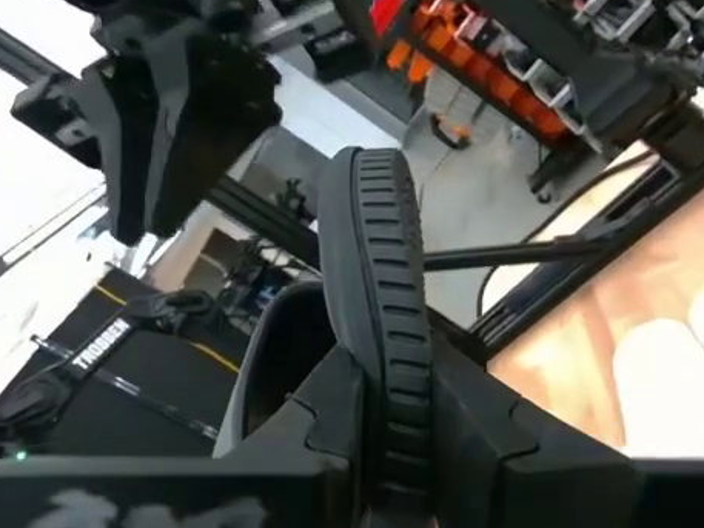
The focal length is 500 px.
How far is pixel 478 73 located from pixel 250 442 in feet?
8.28

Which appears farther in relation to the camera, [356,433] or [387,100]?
[387,100]

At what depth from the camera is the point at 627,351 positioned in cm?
47.6

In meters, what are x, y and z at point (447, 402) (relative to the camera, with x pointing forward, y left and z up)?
(0.079, -0.015, -0.022)

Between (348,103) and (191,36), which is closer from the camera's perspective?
(191,36)

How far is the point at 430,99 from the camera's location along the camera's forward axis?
8.722 ft

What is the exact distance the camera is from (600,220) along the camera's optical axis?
24.85 inches

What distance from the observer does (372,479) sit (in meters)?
0.08

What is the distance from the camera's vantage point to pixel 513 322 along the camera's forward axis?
671 millimetres

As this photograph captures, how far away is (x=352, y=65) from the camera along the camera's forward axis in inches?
8.64

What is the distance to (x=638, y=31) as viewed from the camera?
1.87 metres

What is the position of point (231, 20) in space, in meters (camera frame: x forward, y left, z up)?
(0.193, 0.047, 0.095)

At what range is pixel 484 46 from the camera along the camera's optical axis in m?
2.17

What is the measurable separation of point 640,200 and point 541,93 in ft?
5.49

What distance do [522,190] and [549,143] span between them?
392 millimetres

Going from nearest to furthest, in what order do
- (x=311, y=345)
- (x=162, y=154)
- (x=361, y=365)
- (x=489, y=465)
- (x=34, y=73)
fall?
1. (x=489, y=465)
2. (x=361, y=365)
3. (x=311, y=345)
4. (x=162, y=154)
5. (x=34, y=73)

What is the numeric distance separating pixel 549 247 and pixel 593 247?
5.7 centimetres

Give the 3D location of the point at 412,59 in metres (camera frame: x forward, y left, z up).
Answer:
(2.503, -0.297, 1.020)

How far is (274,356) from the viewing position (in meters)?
0.14

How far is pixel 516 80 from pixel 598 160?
51.4cm

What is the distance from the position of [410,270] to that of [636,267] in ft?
1.80

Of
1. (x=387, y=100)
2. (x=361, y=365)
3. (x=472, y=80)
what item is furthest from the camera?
(x=387, y=100)

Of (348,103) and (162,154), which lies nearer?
(162,154)
